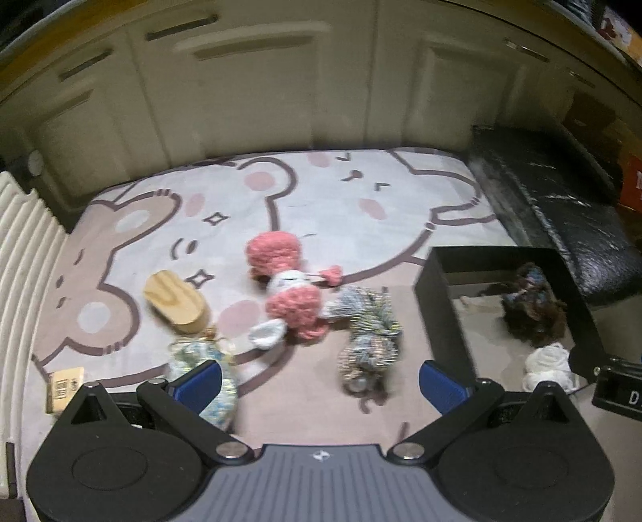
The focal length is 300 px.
Operator: Check which of the cartoon mat located at (321, 193) and the small floral pouch located at (195, 351) is farther from the camera.
Robot: The cartoon mat
Operator: Say how far the cartoon mat located at (321, 193) is from the pink crochet doll located at (289, 289). (Unit: inches) Round it.
Robot: 8 inches
Operator: Hey, which is nearer the camera, the surface at (337, 272) or the pink crochet doll located at (289, 289)?
Robot: The pink crochet doll located at (289, 289)
Operator: How far is the black box located at (441, 321) from where the picture was taken (inches)? Round it.
Robot: 10 inches
Operator: quick check: the surface at (195, 58) or the surface at (498, 408) closer to cam?
Robot: The surface at (498, 408)
Operator: From where the camera sits, does the surface at (125, 376) lie nearer than the surface at (414, 219)? Answer yes or no.
Robot: Yes
